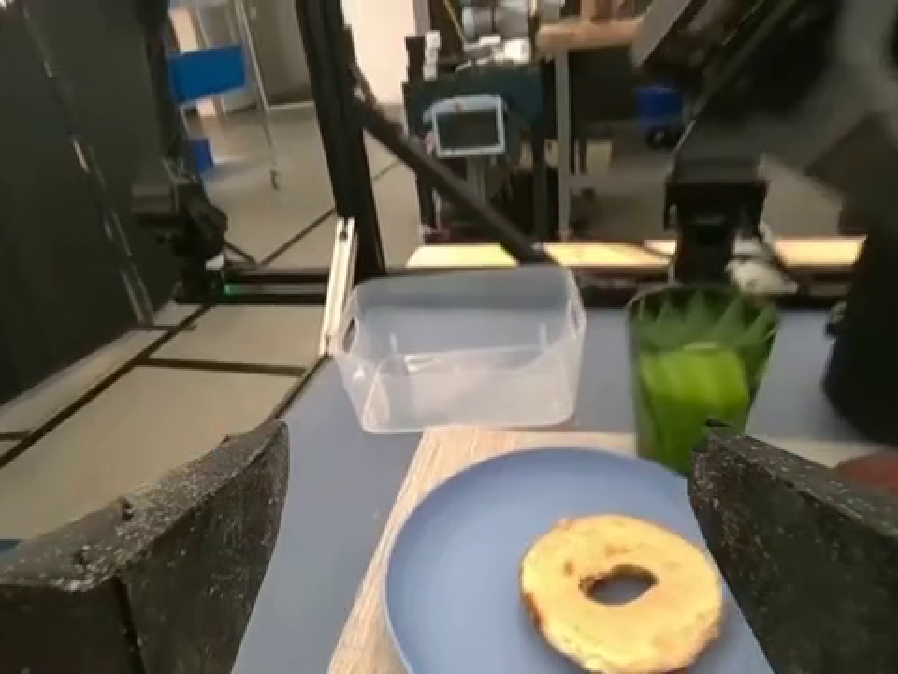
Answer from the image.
The side offset from the fingertips to the bagel near column 644, row 635 works out to 9.0 centimeters right.
In the gripper's forward direction, the gap from the tips to the bagel near column 644, row 635 measures 11.6 centimeters.
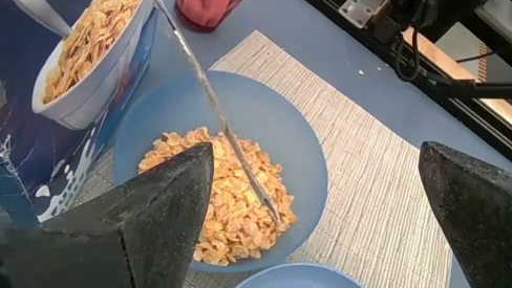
The side offset from the fingertips to the blue bowl near column 172, row 109 works out to 11.6 centimeters left.
In the gripper's forward direction, the gap from the tips to the blue bowl near column 172, row 109 measures 19.1 centimeters.
